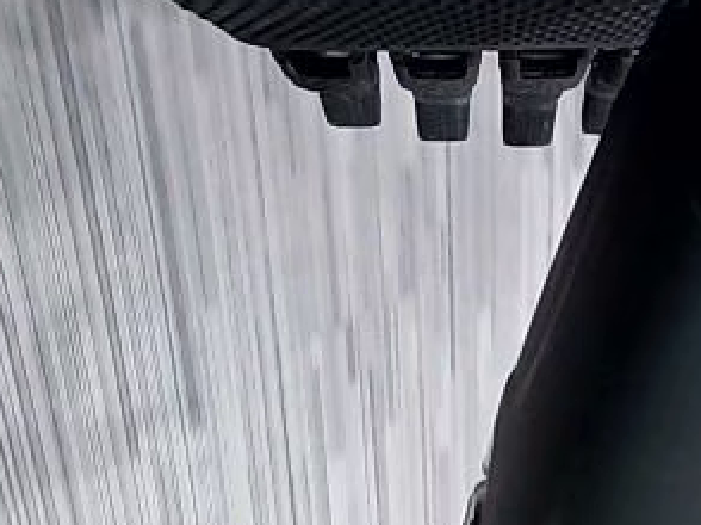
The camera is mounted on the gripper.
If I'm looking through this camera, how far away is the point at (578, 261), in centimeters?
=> About 7 cm.
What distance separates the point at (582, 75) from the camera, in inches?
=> Depth: 6 in.
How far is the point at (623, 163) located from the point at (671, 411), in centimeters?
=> About 2 cm, straight-line.
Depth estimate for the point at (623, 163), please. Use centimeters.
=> The camera is 6 cm from the point at (623, 163).
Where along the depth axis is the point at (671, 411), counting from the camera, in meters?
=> The camera is 0.06 m from the point at (671, 411).
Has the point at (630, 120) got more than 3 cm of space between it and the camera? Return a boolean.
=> True
